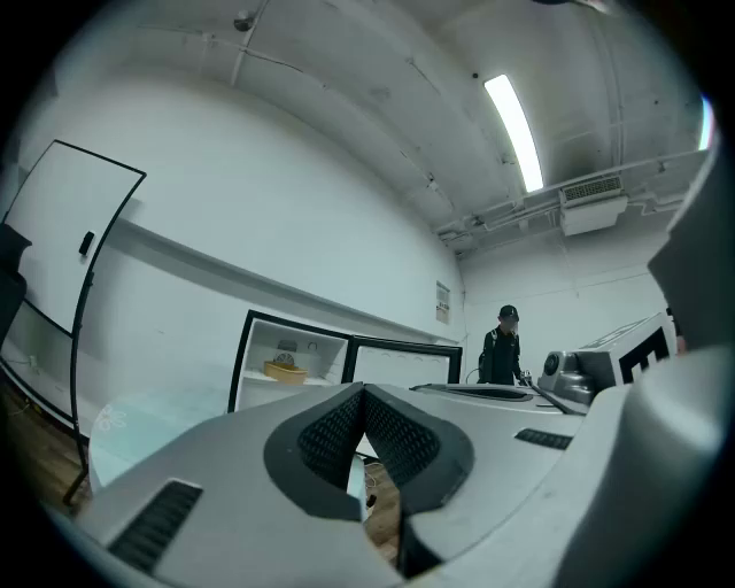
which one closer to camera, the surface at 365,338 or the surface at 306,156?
the surface at 365,338

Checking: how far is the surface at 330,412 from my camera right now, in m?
0.07 m

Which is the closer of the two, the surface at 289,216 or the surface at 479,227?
the surface at 289,216

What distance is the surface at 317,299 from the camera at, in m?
1.25 m

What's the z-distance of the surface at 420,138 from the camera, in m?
1.46 m

